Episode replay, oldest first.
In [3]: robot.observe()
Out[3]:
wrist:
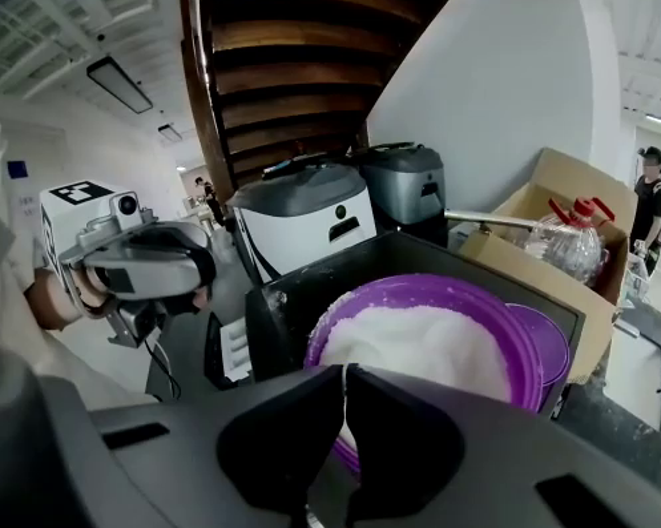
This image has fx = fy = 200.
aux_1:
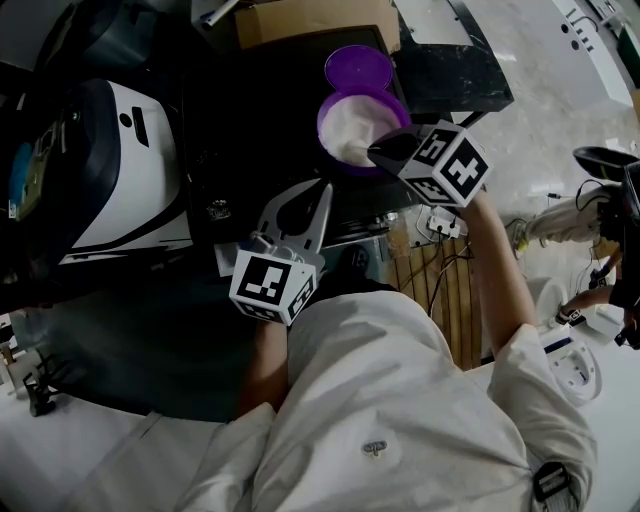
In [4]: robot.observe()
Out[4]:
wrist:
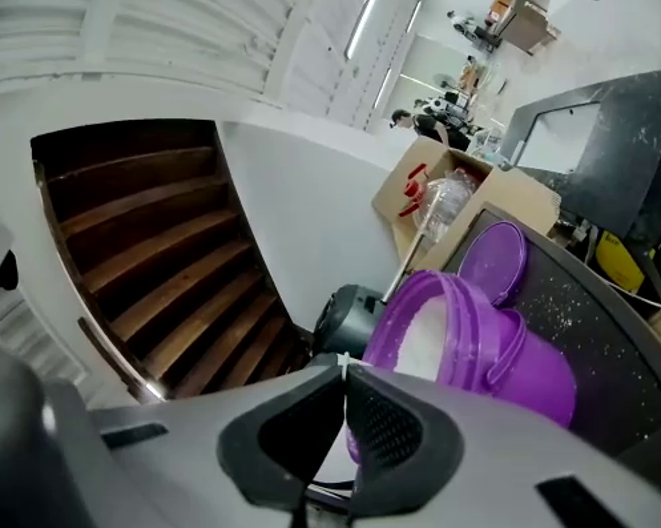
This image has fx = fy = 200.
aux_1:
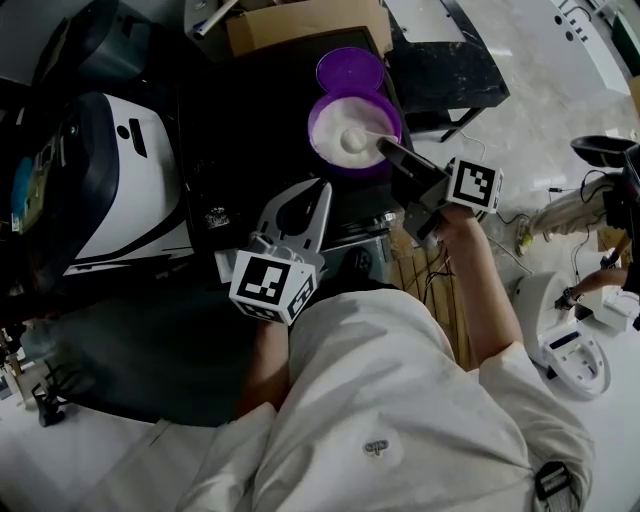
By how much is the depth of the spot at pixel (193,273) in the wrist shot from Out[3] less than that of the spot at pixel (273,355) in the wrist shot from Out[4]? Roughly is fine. 1772 mm
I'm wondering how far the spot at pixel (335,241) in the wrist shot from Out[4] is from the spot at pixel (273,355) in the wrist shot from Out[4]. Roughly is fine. Roughly 1291 mm
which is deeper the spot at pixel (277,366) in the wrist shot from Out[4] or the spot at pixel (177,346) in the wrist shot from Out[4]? The spot at pixel (277,366) in the wrist shot from Out[4]
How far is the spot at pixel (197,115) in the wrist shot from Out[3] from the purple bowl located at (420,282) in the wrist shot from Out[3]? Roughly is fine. Roughly 1902 mm
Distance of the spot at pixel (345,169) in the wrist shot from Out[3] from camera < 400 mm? No
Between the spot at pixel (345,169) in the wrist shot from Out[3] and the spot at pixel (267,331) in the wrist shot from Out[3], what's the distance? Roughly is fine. Roughly 639 mm
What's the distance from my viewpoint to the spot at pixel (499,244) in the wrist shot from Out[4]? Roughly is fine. Roughly 270 mm
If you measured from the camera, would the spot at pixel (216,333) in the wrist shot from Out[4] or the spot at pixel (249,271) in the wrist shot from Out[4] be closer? The spot at pixel (216,333) in the wrist shot from Out[4]
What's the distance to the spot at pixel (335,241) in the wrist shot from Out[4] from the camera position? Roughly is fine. Roughly 1570 mm
